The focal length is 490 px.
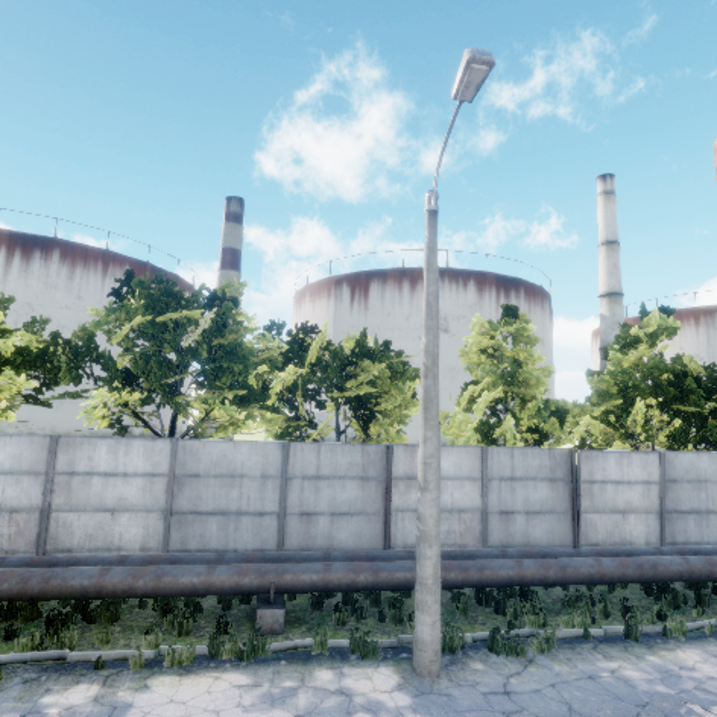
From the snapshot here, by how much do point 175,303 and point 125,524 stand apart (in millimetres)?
6047

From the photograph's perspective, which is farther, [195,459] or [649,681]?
[195,459]

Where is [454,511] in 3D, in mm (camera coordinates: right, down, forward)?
(2772, 4399, 14009)

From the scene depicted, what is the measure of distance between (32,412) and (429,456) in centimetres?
7831

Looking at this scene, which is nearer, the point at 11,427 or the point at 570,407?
the point at 570,407

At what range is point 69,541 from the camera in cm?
1216

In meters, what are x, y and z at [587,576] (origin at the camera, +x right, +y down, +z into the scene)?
(5.28, 5.04, 11.28)

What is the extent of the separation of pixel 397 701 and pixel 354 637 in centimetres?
163

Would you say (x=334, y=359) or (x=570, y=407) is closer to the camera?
(x=334, y=359)

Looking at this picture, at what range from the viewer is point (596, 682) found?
27.8 feet

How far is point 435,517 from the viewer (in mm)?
8811

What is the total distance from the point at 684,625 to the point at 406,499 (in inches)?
266

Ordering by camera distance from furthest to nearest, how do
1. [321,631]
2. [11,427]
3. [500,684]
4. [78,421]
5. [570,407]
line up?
[78,421], [11,427], [570,407], [321,631], [500,684]

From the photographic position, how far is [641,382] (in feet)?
76.4

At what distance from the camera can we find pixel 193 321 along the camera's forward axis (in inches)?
534

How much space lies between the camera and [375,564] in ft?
34.9

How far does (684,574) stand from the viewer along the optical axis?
1173cm

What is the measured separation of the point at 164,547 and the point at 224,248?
6677cm

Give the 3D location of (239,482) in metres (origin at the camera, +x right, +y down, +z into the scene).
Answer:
(-3.16, 3.30, 12.94)

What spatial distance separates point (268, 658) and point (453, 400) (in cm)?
7204

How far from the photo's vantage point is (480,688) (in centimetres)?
814

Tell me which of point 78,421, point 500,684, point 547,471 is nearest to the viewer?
point 500,684

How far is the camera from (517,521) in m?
14.3
